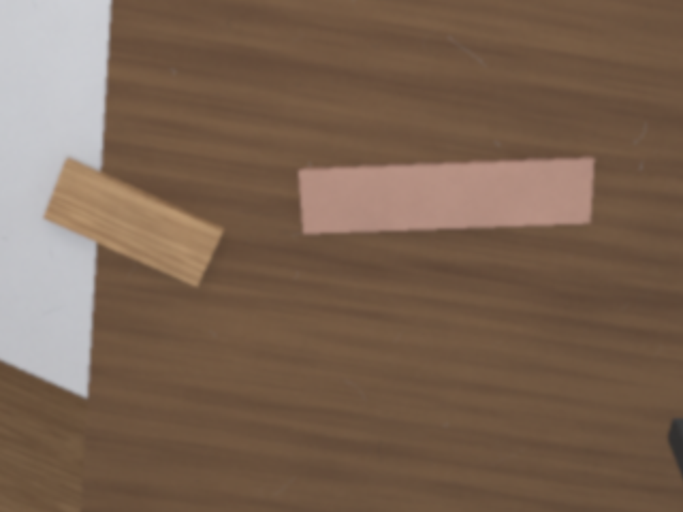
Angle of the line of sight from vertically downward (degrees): 23 degrees
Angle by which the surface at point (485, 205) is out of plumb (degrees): 90 degrees
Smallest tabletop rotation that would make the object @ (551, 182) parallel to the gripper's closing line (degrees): 2 degrees
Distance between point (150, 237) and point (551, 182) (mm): 177 mm
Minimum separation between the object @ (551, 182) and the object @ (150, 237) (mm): 35 mm
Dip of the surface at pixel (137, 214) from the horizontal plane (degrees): 0 degrees
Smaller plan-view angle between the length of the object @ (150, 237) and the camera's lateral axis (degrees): 26 degrees
